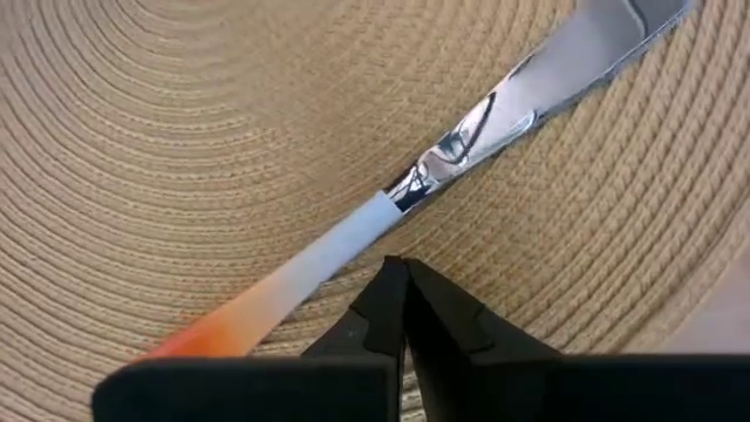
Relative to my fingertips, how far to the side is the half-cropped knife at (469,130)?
Looks like 15mm to the right.
